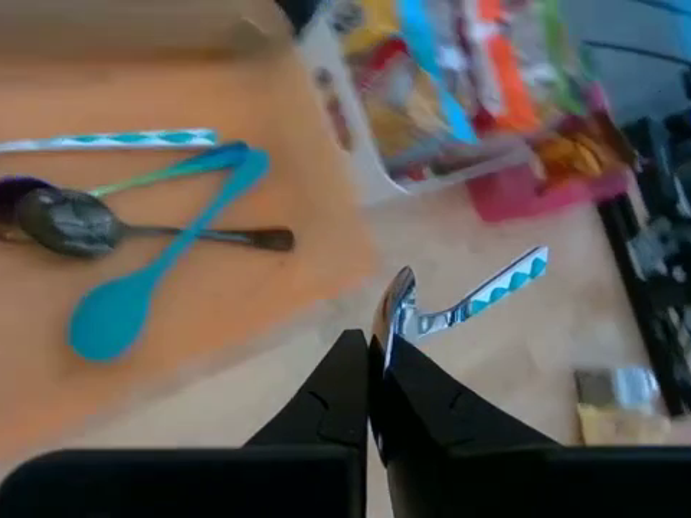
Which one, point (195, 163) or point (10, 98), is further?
point (195, 163)

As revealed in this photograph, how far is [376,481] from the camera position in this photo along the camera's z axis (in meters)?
0.34

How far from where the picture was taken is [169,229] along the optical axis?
0.907 feet

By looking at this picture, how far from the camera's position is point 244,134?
1.074 feet

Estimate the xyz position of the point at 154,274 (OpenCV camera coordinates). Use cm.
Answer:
(-11.1, 0.9, 26.4)

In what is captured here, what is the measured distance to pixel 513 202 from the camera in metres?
0.47

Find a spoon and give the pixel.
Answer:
(464, 305)

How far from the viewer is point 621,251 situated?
685 millimetres

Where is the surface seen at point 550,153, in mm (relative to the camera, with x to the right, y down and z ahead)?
(208, -108, 486)

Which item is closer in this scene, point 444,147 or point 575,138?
point 444,147

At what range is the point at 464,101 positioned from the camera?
0.936ft

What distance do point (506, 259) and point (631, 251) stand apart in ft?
0.94

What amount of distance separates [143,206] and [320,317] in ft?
0.47

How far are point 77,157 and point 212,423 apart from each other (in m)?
0.17

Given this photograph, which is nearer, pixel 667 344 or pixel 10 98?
pixel 10 98

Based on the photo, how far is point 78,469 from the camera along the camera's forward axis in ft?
0.11

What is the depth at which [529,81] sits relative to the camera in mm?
364

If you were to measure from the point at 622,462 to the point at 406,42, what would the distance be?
269 mm
